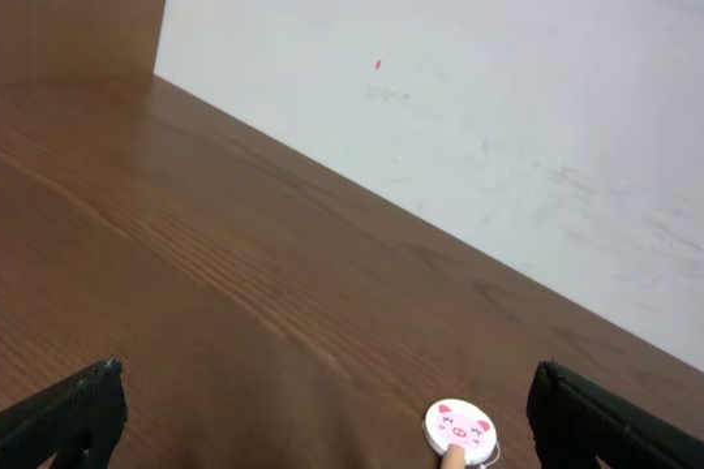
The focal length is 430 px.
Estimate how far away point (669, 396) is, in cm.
48.0
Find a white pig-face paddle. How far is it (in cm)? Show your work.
Location: (462, 427)
Opposite edges: (425, 418), (496, 444)
Size in the image = √((496 − 425)² + (444 − 418)²) = 76 px
Physical size ≈ 5.2 cm
Distance = focal length × physical size / size in the image = 430 × 5.2 / 76 = 29.4 cm
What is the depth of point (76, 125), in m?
0.499
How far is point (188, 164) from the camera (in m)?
0.516
